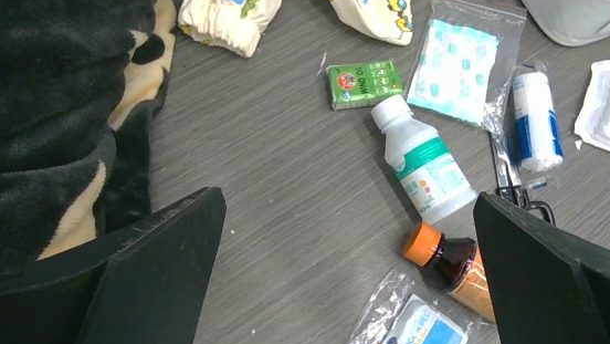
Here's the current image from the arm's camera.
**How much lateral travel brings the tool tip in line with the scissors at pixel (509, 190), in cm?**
The sideways correction needed to align the end effector with the scissors at pixel (509, 190) is 13.2 cm to the right.

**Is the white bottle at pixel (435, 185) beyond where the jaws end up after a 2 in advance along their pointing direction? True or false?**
True

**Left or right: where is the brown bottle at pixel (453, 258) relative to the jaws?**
In this image, the brown bottle at pixel (453, 258) sits on the gripper's right.

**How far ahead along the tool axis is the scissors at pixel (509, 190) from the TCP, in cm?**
The forward offset of the scissors at pixel (509, 190) from the gripper's fingertips along the tool axis is 12.1 cm.

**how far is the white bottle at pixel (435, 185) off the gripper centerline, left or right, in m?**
The left-right offset of the white bottle at pixel (435, 185) with respect to the end effector is 0.061 m to the right.

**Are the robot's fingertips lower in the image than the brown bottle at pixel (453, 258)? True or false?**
False.

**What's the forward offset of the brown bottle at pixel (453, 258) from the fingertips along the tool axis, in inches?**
The along-axis distance from the fingertips to the brown bottle at pixel (453, 258) works out to 2.1 in.

